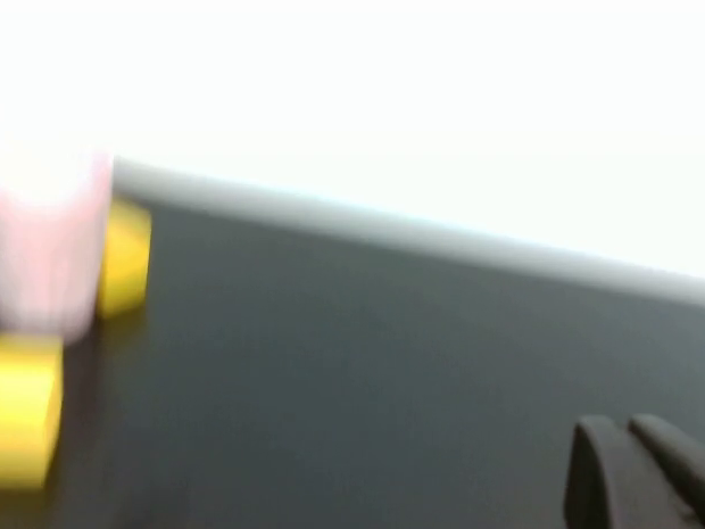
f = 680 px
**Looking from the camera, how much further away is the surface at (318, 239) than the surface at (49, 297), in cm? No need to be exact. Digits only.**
20

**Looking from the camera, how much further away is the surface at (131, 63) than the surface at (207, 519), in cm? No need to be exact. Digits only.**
26

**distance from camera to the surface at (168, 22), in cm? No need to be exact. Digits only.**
58

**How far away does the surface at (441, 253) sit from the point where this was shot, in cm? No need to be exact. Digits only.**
65

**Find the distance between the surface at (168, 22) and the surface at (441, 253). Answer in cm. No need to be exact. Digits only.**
32

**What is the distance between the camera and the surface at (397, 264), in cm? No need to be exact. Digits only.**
62

